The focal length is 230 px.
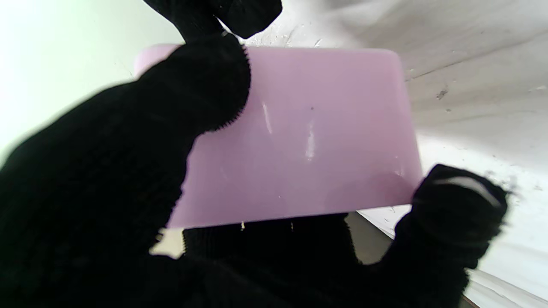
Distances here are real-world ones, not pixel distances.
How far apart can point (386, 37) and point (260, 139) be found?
0.461 feet

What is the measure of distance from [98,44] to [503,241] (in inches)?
29.31

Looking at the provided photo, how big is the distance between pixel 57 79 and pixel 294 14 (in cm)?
57.9

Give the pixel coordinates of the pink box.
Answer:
(308,141)

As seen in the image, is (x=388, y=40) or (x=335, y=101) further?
(x=388, y=40)

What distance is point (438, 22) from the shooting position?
137mm

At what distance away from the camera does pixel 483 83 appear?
0.14m

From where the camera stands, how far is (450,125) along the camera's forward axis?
17.0 cm

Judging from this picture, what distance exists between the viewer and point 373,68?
10.9 centimetres

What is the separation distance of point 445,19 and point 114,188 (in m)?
0.18

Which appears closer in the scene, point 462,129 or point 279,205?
point 279,205

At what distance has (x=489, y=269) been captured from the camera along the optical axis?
0.747 ft

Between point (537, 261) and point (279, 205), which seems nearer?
point (279, 205)

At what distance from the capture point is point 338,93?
10.3 cm

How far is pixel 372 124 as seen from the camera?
4.08 inches

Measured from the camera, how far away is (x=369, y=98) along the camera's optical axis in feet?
0.34

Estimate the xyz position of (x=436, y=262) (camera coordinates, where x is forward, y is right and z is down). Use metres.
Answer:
(0.082, 0.058, 0.037)

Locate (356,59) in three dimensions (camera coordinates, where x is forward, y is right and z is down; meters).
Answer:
(0.108, 0.039, -0.046)
